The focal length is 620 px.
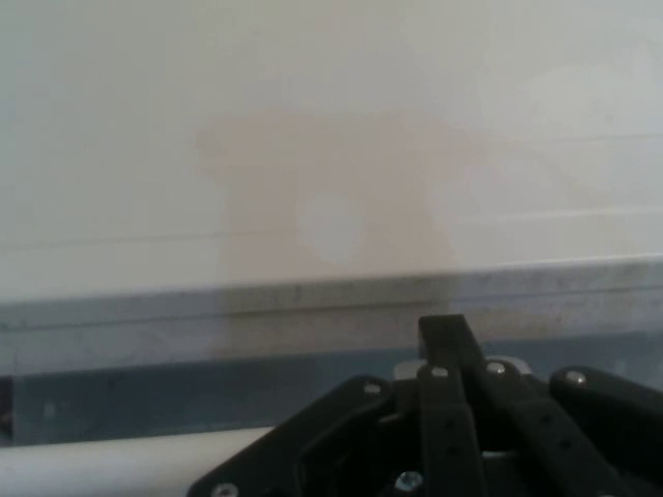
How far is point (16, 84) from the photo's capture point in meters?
0.249

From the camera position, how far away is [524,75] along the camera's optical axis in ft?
0.842

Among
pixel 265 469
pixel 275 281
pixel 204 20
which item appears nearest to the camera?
pixel 265 469

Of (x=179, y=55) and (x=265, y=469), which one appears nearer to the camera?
(x=265, y=469)

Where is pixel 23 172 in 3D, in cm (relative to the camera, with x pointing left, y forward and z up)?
(10.9, 22.3, 2.7)

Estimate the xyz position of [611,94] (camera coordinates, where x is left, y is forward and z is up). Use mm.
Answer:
(-110, 250, 61)

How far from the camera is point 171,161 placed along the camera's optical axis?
227 millimetres

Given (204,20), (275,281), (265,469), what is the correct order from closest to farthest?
(265,469) < (275,281) < (204,20)

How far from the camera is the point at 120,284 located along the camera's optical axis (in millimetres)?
197

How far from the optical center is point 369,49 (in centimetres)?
26.6

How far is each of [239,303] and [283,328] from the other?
20 millimetres

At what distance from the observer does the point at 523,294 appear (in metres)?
0.213

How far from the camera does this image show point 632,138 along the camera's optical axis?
0.775 ft

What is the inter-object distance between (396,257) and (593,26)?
0.505 ft

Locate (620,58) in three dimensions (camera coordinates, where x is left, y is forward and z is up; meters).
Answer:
(-0.120, 0.263, 0.079)

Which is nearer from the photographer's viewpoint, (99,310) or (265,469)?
(265,469)

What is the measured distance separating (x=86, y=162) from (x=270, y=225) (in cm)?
7.3

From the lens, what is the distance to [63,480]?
179 millimetres

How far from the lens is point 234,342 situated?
0.219 metres

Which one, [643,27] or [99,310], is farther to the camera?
[643,27]

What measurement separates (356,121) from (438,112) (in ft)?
0.106

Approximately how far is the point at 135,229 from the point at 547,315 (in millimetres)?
146

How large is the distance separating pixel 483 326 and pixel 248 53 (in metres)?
0.146
